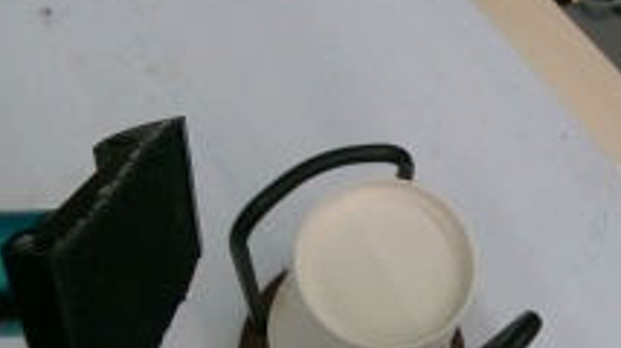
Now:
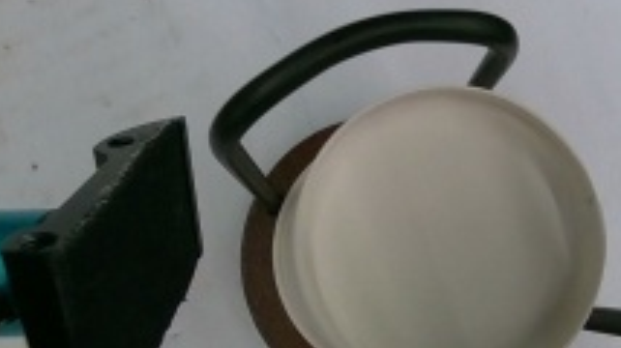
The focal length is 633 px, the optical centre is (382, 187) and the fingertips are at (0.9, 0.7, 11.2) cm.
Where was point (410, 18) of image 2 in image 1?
[345, 150]
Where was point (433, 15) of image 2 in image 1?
[359, 147]
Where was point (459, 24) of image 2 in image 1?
[376, 152]
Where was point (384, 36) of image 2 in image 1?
[331, 160]
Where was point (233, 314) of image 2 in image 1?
out of view
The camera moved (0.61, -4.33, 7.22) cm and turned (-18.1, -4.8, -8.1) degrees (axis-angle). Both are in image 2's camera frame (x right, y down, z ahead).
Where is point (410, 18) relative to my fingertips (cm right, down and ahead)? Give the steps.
Match in image 1: (345, 150)
Lens distortion: small
With the camera's turn undone = (345, 150) rotated by (18.1, 4.8, 8.1) degrees = (419, -62)
Shift in y = -62 - 18 = -80 px
Pixels from centre = -62 - 187 = -249 px
Depth = (focal length * move down - pixels from centre * move ahead) / shift = (633 * (-4.33) - (-249) * 7.22) / (-80) = (-2740.89 - (-1797.78)) / (-80) = -943.11 / (-80) = 11.8 cm
Right of the camera = (x - centre x) * depth / focal length = (410 - 382) * 11.8 / 633 = 0.5 cm
Down from the camera = (y - centre y) * depth / focal length = (18 - 187) * 11.8 / 633 = -3.2 cm
From the fingertips = (right, down, depth) - fingertips = (0.5, -3.2, 11.8) - (0.9, 0.7, 11.2) = (-0.4, -3.9, 0.6) cm
Between the fingers? no
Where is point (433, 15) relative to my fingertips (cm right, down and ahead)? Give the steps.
Match in image 1: (359, 147)
Lens distortion: small
With the camera's turn undone = (359, 147) rotated by (18.1, 4.8, 8.1) degrees = (434, -64)
Shift in y = -64 - 15 = -79 px
Pixels from centre = -64 - 187 = -251 px
Depth = (focal length * move down - pixels from centre * move ahead) / shift = (633 * (-4.33) - (-251) * 7.22) / (-79) = (-2740.89 - (-1812.22)) / (-79) = -928.67 / (-79) = 11.8 cm
Right of the camera = (x - centre x) * depth / focal length = (433 - 382) * 11.8 / 633 = 1.0 cm
Down from the camera = (y - centre y) * depth / focal length = (15 - 187) * 11.8 / 633 = -3.2 cm
From the fingertips = (right, down, depth) - fingertips = (1.0, -3.2, 11.8) - (0.9, 0.7, 11.2) = (0.1, -3.9, 0.6) cm
Between the fingers? no
